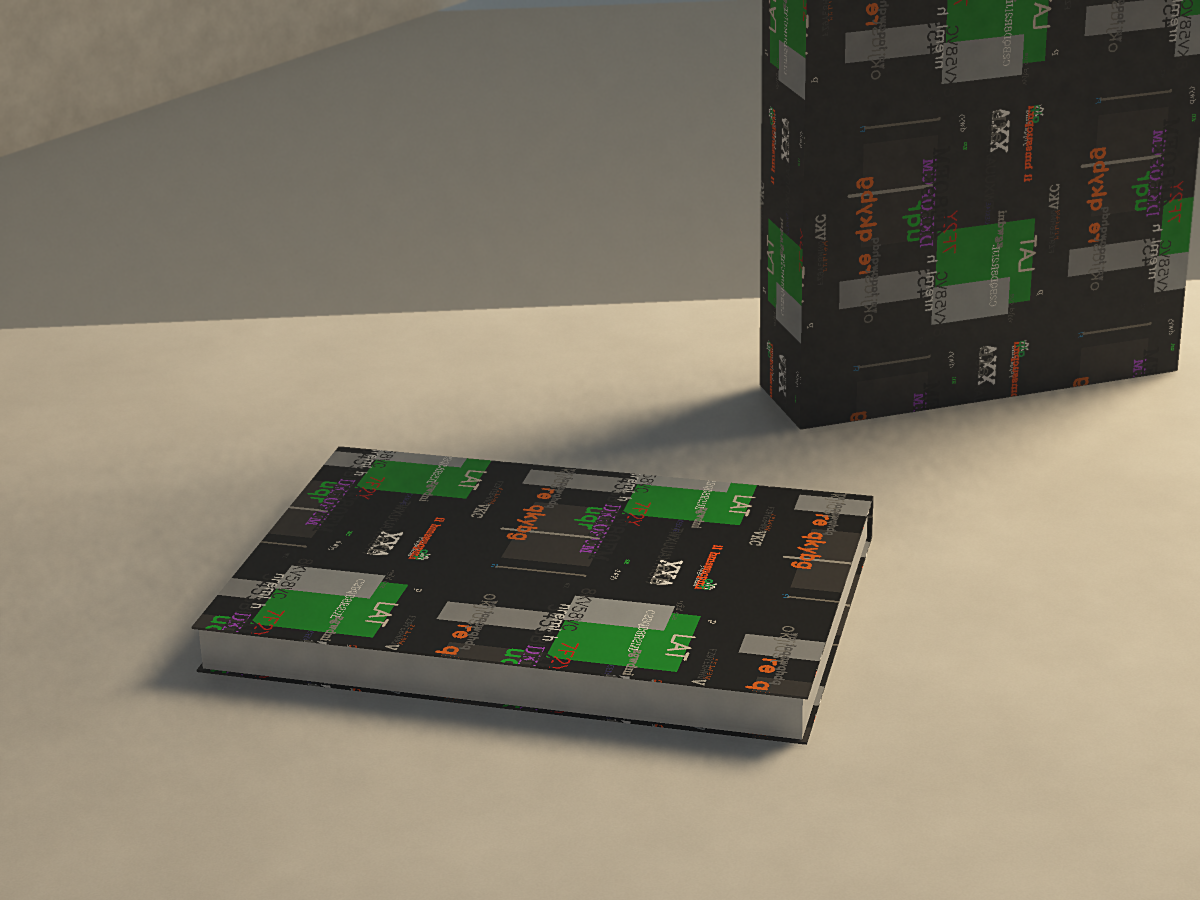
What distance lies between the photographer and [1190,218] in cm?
107.0

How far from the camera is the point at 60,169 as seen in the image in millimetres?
4331

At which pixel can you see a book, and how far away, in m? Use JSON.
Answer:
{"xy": [550, 592], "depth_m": 0.884}

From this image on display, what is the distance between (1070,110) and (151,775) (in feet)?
1.655

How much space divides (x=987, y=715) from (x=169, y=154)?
3.750m

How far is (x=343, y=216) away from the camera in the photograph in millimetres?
4060

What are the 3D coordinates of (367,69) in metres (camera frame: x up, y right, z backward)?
(0.810, -0.495, -4.881)

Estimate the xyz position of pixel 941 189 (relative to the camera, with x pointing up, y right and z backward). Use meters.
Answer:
(0.116, 0.153, -1.025)

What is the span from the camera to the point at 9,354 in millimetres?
1158

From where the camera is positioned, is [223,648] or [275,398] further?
[275,398]

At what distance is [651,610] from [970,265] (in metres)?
0.273

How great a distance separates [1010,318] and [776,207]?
0.403 feet

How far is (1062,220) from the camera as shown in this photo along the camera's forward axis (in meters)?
1.050

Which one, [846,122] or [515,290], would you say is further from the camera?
[515,290]

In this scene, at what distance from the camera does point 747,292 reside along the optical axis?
3693mm

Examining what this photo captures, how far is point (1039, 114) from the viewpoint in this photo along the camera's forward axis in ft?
3.358

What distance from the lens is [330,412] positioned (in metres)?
1.085

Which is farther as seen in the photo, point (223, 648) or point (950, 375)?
point (950, 375)
